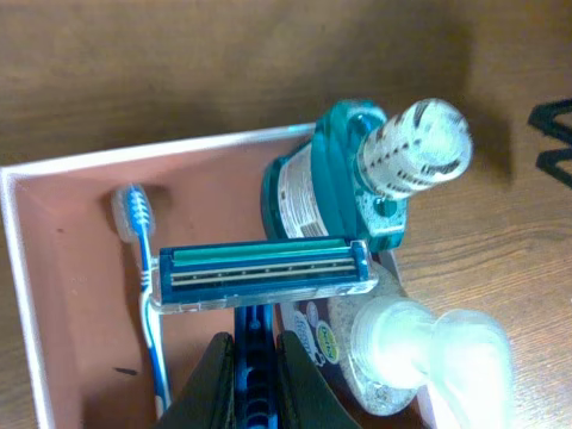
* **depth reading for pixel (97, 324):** 25.0 centimetres
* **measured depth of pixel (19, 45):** 26.5 centimetres
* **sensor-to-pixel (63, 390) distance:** 20.6 centimetres
